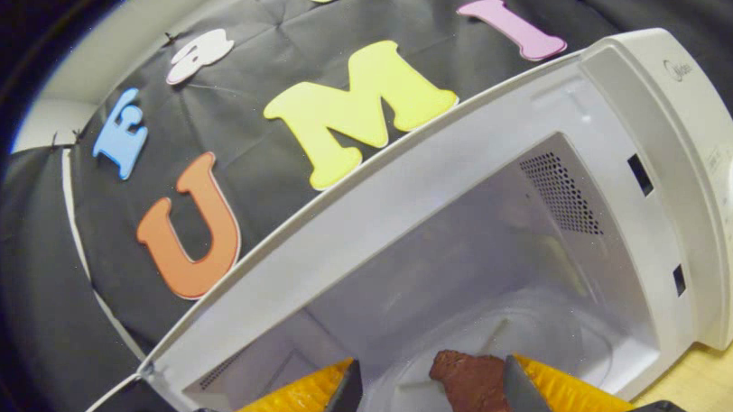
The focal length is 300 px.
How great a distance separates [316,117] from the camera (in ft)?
1.835

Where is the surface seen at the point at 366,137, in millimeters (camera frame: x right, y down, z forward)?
(-5, -149, 543)

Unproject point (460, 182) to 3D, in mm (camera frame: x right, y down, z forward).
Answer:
(37, -11, 112)

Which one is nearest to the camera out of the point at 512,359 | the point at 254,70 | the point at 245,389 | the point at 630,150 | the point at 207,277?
the point at 630,150

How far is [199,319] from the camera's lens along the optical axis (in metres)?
0.132

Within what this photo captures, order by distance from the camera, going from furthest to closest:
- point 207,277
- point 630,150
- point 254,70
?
1. point 254,70
2. point 207,277
3. point 630,150

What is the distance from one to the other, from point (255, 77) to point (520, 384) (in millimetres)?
752

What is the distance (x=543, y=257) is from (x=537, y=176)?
12.0 cm

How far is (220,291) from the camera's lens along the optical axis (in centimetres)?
12.8

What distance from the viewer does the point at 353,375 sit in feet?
0.412

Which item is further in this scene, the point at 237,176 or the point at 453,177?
the point at 237,176

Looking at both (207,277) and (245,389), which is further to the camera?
(207,277)

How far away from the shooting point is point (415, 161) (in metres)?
0.113

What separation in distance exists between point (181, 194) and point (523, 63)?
823mm

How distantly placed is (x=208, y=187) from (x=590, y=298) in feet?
2.193

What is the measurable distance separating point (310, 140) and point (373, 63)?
0.232 meters

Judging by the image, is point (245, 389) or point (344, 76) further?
point (344, 76)

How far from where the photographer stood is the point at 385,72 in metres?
0.552

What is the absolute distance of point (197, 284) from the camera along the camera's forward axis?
1.729 feet

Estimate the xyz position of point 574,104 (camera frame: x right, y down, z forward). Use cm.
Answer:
(9.1, -5.9, 10.1)

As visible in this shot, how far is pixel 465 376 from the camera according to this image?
22.3cm

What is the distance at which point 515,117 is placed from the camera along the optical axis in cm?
10.7

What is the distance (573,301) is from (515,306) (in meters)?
0.101
